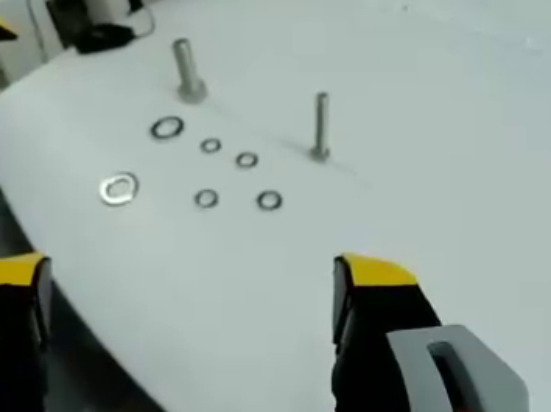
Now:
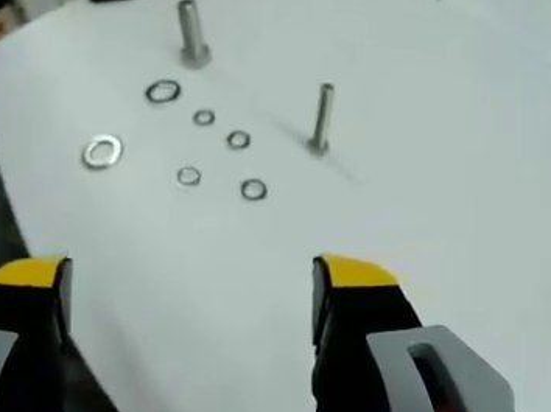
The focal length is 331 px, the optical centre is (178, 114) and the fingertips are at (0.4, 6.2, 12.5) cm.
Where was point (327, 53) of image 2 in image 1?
[315, 71]
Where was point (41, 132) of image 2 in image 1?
[54, 178]
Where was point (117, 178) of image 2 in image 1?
[137, 210]
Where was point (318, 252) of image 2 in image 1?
[339, 253]
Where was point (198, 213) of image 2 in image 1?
[218, 232]
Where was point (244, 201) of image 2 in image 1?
[261, 213]
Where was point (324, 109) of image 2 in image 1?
[322, 118]
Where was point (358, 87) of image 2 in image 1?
[351, 96]
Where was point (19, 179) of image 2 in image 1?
[39, 223]
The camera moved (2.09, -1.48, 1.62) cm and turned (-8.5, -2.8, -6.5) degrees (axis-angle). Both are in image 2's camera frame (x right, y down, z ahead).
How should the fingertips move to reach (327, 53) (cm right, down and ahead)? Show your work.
In image 1: (315, 71)
Lens distortion: too large to triangulate
Depth: about 31.0 cm
Right of the camera: about 15.3 cm
Down from the camera: about -6.3 cm
Offset = (right, down, depth) - fingertips = (15.3, -6.3, 31.0) - (0.4, 6.2, 12.5) = (14.9, -12.5, 18.5) cm
Is that point where the fingertips would close? no
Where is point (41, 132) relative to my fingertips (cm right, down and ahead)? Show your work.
In image 1: (54, 178)
Lens distortion: small
Corrected for the turn = (54, 178) rotated by (8.5, 2.8, 6.5) degrees = (70, 115)
Parallax in x = 70 - 41 = 29 px
Pixels from centre = 70 - 178 = -108 px
Depth = (focal length * move right - pixels from centre * move ahead) / parallax = (331 * 2.09 - (-108) * 1.62) / 29 = (691.79 - (-174.96)) / 29 = 866.75 / 29 = 29.9 cm
Right of the camera: about -13.2 cm
Down from the camera: about 1.7 cm
Offset = (right, down, depth) - fingertips = (-13.2, 1.7, 29.9) - (0.4, 6.2, 12.5) = (-13.6, -4.5, 17.4) cm
Is that point where the fingertips would close? no
